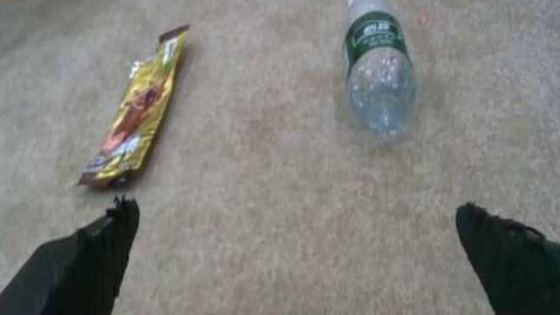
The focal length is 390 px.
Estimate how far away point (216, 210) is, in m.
0.35
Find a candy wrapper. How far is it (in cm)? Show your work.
Pixel: (136, 113)
Edges: (105, 185), (178, 27)
Size in pixels = √((178 − 105)² + (185 − 27)²) = 174 px
Physical size ≈ 20.5 cm
Depth = focal length × physical size / size in pixels = 390 × 20.5 / 174 = 45.9 cm
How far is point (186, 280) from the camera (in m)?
0.32
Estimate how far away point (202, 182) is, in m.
0.38
